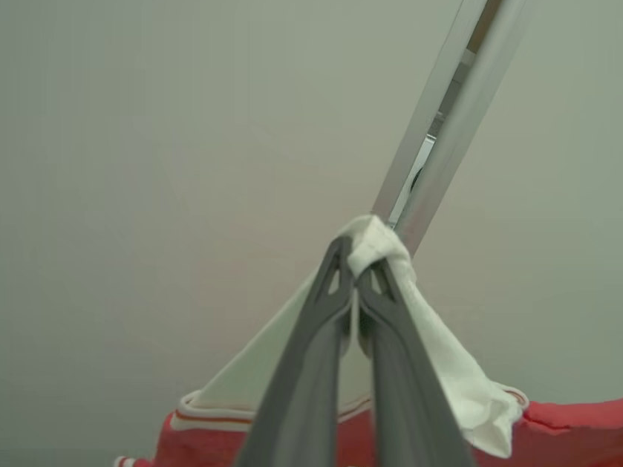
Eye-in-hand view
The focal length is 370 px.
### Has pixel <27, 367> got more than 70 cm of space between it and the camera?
no

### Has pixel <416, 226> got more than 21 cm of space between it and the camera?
yes

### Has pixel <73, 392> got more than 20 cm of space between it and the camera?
yes

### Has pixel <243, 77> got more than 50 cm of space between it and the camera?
no

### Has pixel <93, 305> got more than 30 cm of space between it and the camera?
yes

